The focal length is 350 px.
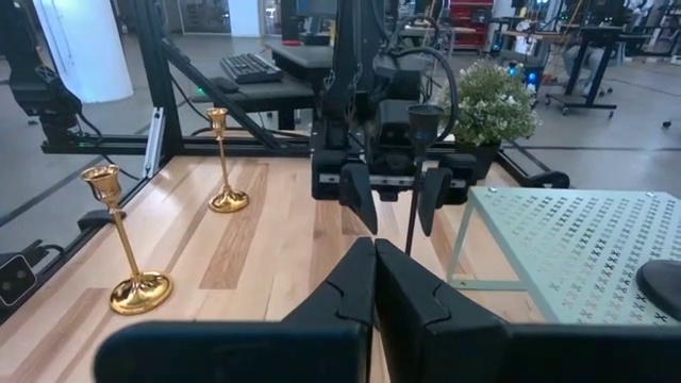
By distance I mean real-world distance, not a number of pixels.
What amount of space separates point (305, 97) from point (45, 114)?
0.603 metres

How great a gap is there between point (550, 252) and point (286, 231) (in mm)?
343

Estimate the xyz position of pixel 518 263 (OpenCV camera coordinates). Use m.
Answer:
(0.135, 0.053, 0.262)

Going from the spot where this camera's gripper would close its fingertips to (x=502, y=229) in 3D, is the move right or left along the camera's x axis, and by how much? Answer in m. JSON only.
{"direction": "right", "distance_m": 0.129}

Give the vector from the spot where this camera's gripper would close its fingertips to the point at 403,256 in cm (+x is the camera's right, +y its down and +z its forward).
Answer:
(0.6, -0.2, -1.9)

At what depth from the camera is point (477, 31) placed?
4.791 m

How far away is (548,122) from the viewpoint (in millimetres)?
3642

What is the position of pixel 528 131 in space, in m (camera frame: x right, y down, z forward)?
(0.324, -0.106, 0.593)

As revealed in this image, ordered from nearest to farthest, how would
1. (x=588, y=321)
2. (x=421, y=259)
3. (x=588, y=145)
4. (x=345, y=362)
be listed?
(x=345, y=362) < (x=588, y=321) < (x=421, y=259) < (x=588, y=145)

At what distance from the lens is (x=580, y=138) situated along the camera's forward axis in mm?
3217

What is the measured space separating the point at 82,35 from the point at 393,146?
13.229 feet

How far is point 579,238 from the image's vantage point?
0.288 m

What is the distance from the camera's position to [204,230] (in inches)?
20.03

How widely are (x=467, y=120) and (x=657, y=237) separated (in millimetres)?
347

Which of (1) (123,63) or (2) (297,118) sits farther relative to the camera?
(1) (123,63)

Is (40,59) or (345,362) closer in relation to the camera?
(345,362)

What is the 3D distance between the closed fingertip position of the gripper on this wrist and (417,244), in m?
0.402

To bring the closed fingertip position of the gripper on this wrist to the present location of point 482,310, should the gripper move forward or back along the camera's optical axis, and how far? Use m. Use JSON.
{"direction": "back", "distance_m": 0.046}

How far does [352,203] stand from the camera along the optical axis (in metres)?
0.359

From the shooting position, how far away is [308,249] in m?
0.478

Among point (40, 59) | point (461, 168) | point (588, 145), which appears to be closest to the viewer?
point (461, 168)

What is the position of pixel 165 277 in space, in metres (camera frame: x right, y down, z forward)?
(-0.208, 0.100, 0.411)

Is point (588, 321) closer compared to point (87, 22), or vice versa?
point (588, 321)

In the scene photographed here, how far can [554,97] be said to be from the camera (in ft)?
13.116

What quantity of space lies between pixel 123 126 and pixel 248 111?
8.324 ft

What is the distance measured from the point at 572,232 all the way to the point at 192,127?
2.600 feet

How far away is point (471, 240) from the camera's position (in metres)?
0.504
